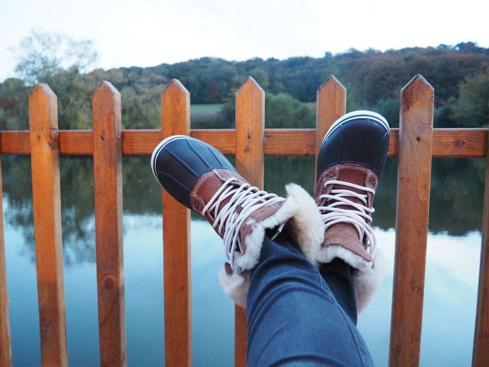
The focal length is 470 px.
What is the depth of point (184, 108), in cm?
87.8
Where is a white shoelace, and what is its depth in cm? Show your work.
Position in the image: (234, 218)
Opposite edges: (224, 251), (250, 186)
Size in pixels = sqrt((250 - 224)**2 + (251 - 186)**2) = 70 px
True size ~ 11.9 cm
Distance from the camera = focal length * true size / size in pixels = 470 * 11.9 / 70 = 79.9 cm
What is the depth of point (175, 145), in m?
0.860
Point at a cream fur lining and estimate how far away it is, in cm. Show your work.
Position in the image: (253, 241)
Opposite edges: (224, 290), (314, 202)
Size in pixels = sqrt((314 - 224)**2 + (290 - 202)**2) = 126 px
True size ~ 18.9 cm
Distance from the camera = focal length * true size / size in pixels = 470 * 18.9 / 126 = 70.5 cm
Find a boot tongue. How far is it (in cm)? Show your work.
Position in the image: (350, 179)
Opposite edges: (345, 227), (352, 168)
Size in pixels = sqrt((352 - 345)**2 + (227 - 168)**2) = 59 px
True size ~ 10.9 cm
Distance from the camera = focal length * true size / size in pixels = 470 * 10.9 / 59 = 86.8 cm
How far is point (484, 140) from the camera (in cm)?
81.4
